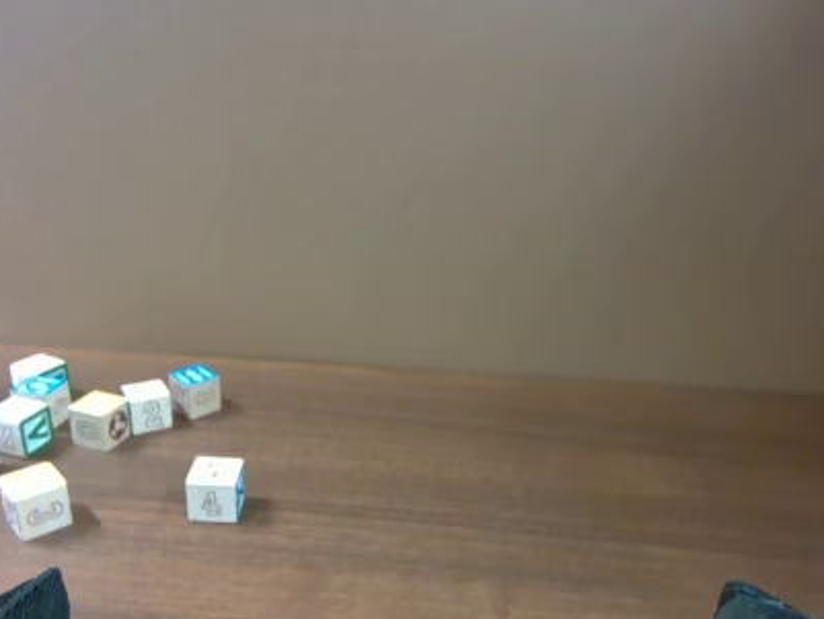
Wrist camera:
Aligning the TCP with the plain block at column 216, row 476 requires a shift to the left.
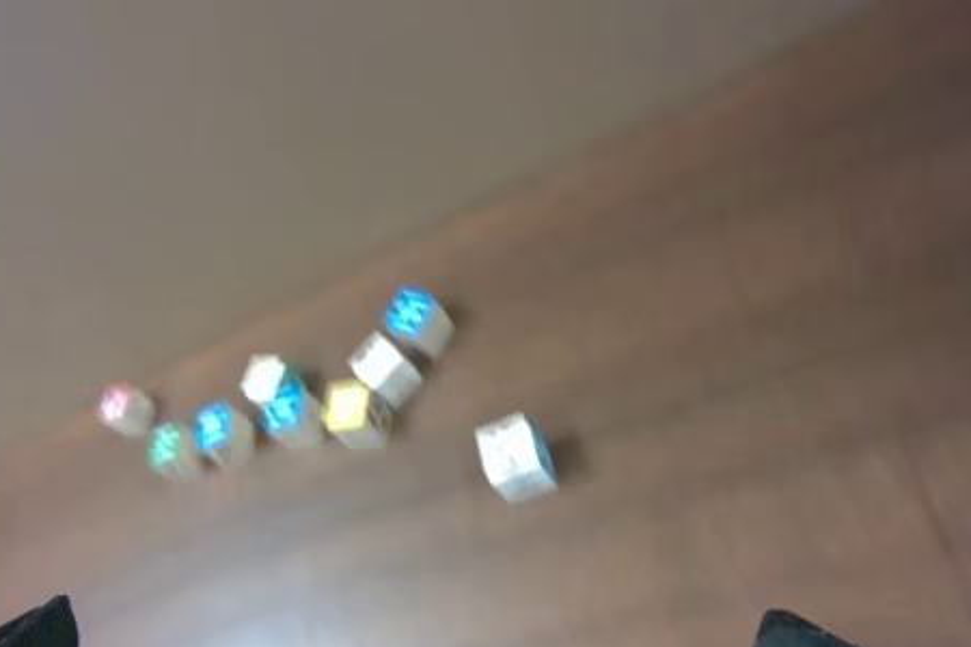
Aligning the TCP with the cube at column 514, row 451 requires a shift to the right.
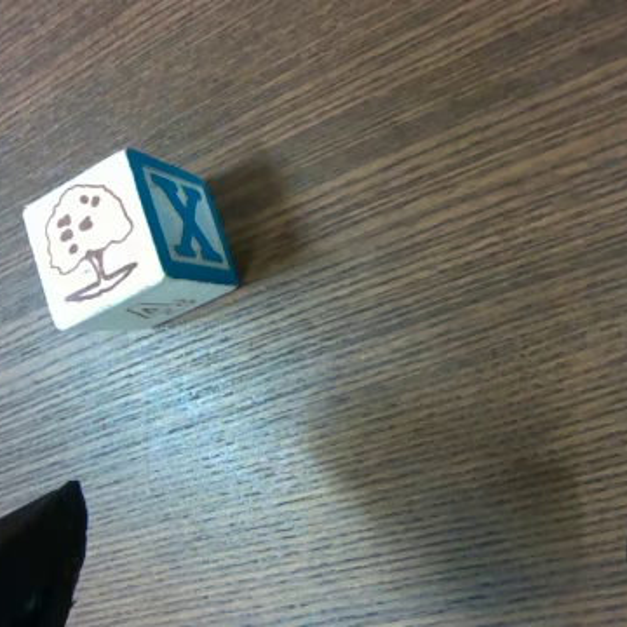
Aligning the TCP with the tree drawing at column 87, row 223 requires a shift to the left.
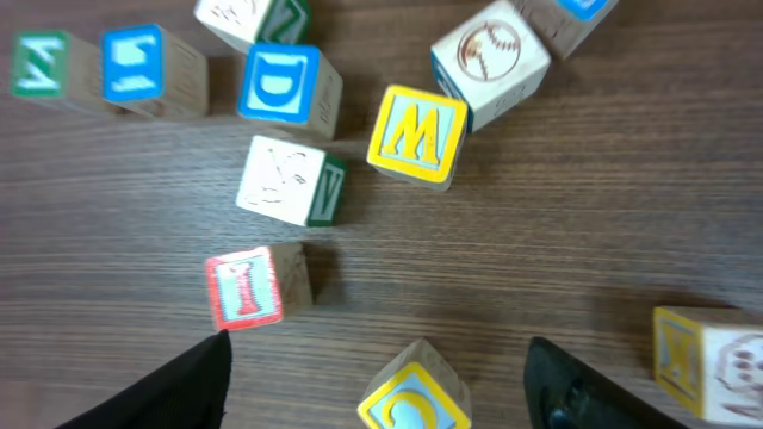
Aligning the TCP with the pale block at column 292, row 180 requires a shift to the left.
